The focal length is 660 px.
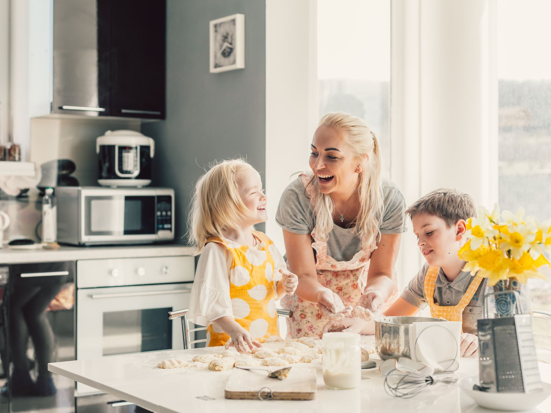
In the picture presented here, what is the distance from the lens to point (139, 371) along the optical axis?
1385 millimetres

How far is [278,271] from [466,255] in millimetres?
913

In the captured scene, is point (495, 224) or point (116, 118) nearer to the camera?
point (495, 224)

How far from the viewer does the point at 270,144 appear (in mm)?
2885

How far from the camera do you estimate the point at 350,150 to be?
6.66 ft

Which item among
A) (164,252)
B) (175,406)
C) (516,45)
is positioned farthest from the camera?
(164,252)

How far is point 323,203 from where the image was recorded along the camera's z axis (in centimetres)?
209

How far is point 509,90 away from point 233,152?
1231mm

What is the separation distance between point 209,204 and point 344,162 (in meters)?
0.43

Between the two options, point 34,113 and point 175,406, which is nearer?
point 175,406

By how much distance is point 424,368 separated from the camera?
1286 millimetres

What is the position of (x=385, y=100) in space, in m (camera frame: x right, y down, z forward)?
(0.48, -0.47, 2.92)

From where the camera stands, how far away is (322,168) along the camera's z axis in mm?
2011

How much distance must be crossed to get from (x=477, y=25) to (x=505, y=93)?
0.28m

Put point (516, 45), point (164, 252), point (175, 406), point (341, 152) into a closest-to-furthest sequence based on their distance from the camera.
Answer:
point (175, 406) → point (341, 152) → point (516, 45) → point (164, 252)

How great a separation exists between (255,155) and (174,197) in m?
0.77

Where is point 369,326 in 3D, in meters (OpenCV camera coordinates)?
(0.28, 0.36, 1.99)

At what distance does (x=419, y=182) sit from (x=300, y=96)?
2.19 feet

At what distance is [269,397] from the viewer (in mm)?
1173

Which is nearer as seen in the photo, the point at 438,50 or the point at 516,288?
the point at 516,288

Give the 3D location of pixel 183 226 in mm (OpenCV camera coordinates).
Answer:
(-485, 103, 3491)

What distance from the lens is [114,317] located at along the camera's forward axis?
3085 mm

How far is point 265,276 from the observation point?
198cm
